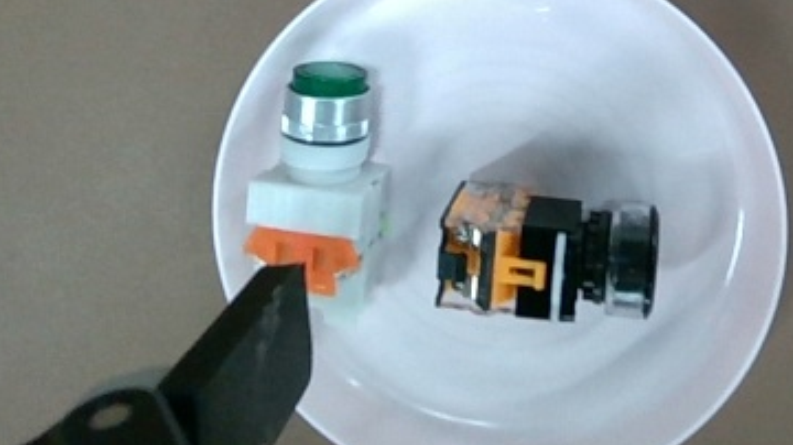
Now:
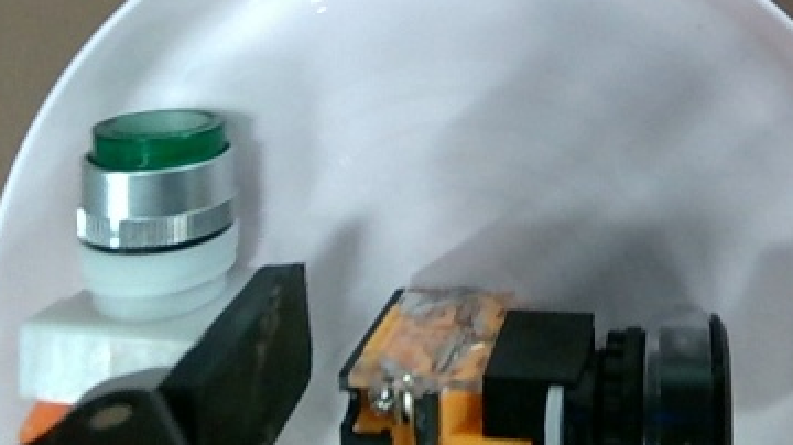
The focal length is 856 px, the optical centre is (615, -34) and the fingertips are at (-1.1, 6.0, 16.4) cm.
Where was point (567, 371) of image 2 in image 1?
[568, 226]
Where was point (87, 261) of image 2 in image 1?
[287, 146]
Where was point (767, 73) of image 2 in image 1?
[694, 67]
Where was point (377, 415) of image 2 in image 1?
[458, 243]
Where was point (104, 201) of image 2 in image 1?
[299, 113]
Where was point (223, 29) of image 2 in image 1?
[366, 16]
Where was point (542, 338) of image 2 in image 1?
[553, 210]
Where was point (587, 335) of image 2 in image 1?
[578, 211]
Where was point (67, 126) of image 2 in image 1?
[275, 66]
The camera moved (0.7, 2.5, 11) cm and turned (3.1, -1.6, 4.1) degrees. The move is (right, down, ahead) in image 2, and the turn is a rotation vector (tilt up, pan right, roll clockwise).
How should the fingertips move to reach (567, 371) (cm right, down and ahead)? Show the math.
In image 1: (568, 226)
Lens distortion: small
With the camera's turn undone = (568, 226) rotated by (-3.1, 1.6, -4.1) degrees = (612, 279)
Shift in y = 279 − 371 = -92 px
Pixels from centre = 279 − (-34) = 313 px
Depth = (focal length × move down − pixels from centre × move ahead) ÷ shift = (856 × 2.5 − 313 × 11) ÷ (-92) = (2140 − 3443) ÷ (-92) = -1303 ÷ (-92) = 14.2 cm
Right of the camera = (x − centre x) × depth ÷ focal length = (567 − 615) × 14.2 ÷ 856 = -0.8 cm
Down from the camera = (y − centre y) × depth ÷ focal length = (371 − (-34)) × 14.2 ÷ 856 = 6.7 cm
Offset = (right, down, depth) − fingertips = (-0.8, 6.7, 14.2) − (-1.1, 6.0, 16.4) = (0.3, 0.7, -2.2) cm
Would the fingertips close on that exact spot? yes
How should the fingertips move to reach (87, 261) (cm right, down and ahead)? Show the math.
In image 1: (287, 146)
Lens distortion: small
With the camera's turn undone = (287, 146) rotated by (-3.1, 1.6, -4.1) degrees = (325, 215)
Shift in x = 325 − 87 = 238 px
Pixels from centre = 325 − 615 = -290 px
Depth = (focal length × move right − pixels from centre × move ahead) ÷ shift = (856 × 0.7 − (-290) × 11) ÷ 238 = (599.2 − (-3190)) ÷ 238 = 3789.2 ÷ 238 = 15.9 cm
Right of the camera ≈ -9.9 cm
Down from the camera ≈ 5.6 cm
Offset = (right, down, depth) − fingertips = (-9.9, 5.6, 15.9) − (-1.1, 6.0, 16.4) = (-8.8, -0.4, -0.5) cm
Would the fingertips close on that exact spot? no
